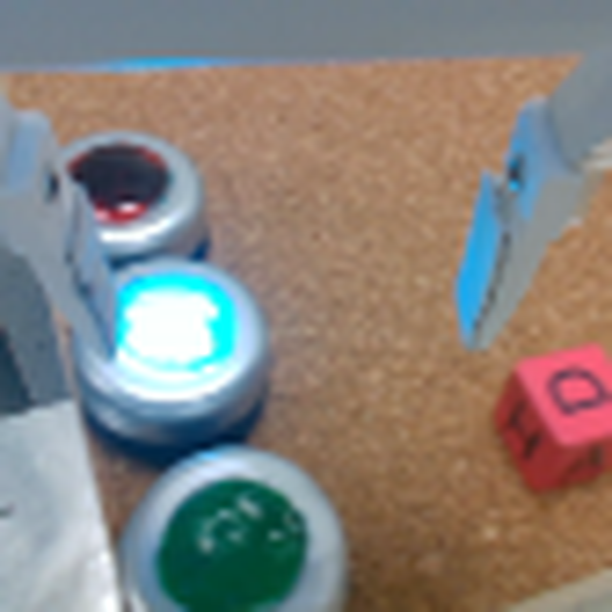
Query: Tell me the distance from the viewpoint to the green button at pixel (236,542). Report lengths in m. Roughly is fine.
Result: It's 0.21 m away.
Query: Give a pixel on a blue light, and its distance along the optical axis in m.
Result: (178,346), 0.25 m
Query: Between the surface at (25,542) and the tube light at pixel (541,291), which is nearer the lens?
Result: I can't spot any tube light.
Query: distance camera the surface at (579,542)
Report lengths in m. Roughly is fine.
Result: 0.27 m or so.
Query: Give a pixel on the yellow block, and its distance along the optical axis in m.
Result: I'd need a view that shows the yellow block, and this one doesn't.
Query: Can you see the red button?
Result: yes
